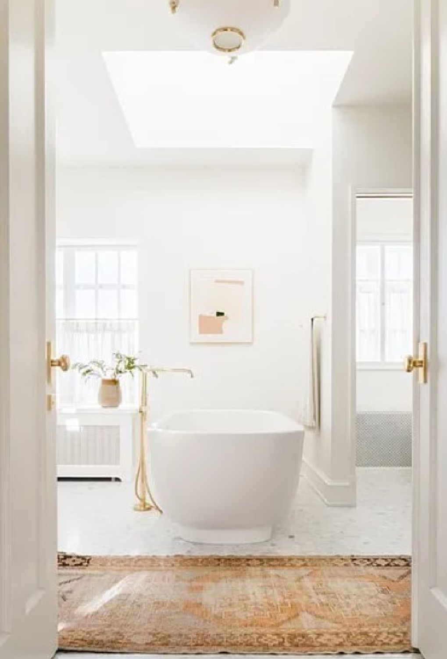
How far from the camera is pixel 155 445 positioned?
360cm

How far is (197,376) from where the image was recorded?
5.63 metres

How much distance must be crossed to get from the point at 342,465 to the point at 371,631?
2027 mm

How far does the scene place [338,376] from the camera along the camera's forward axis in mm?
4414

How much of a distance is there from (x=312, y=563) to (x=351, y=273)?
1.99m

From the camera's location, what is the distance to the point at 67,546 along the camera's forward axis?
349 cm

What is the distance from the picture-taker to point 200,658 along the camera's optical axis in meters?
2.21

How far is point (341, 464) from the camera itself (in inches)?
173

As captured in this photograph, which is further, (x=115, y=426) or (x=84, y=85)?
(x=115, y=426)

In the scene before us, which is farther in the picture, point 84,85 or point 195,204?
point 195,204

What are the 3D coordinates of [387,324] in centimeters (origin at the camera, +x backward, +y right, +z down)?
(-704, 176, -5)

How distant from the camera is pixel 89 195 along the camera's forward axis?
5.64 m

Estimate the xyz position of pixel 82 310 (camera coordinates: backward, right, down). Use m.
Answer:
(-5.88, -1.26, -0.17)

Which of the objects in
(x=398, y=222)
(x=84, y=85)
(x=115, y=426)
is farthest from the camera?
(x=398, y=222)

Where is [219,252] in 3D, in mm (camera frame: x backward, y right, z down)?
(-5668, -30, -660)

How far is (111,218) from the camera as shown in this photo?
5.64 metres

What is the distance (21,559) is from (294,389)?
3.99m

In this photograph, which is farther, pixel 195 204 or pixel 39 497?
pixel 195 204

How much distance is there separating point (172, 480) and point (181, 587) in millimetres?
732

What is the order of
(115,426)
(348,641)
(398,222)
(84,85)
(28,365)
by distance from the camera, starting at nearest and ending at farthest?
(28,365), (348,641), (84,85), (115,426), (398,222)

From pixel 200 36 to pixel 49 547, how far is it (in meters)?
1.89

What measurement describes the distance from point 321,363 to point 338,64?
201cm

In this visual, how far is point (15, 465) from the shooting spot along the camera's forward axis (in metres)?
1.79
